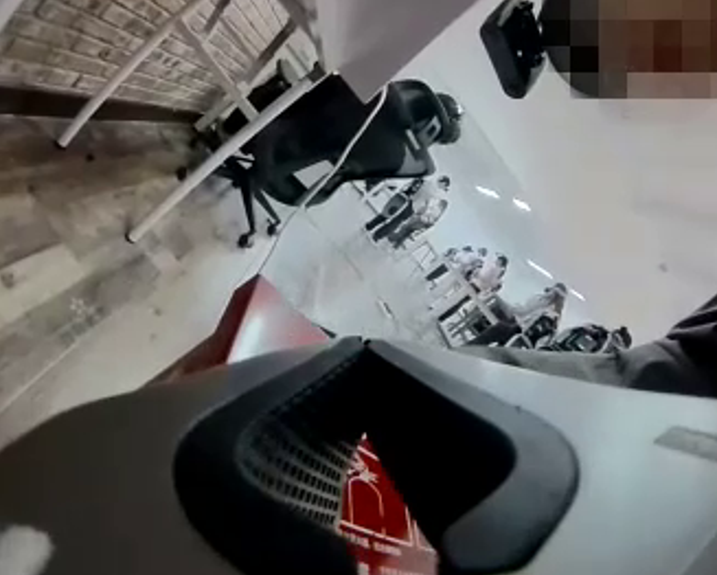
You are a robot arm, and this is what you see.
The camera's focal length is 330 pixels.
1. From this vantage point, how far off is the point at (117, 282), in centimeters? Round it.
Estimated at 73 cm.
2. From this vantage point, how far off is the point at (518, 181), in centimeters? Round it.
Estimated at 408 cm.
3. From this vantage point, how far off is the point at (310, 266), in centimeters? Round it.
Estimated at 207 cm.
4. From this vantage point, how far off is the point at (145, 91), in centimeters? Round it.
Estimated at 100 cm.
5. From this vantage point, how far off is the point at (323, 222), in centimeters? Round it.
Estimated at 306 cm.
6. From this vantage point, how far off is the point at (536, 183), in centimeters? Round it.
Estimated at 400 cm.
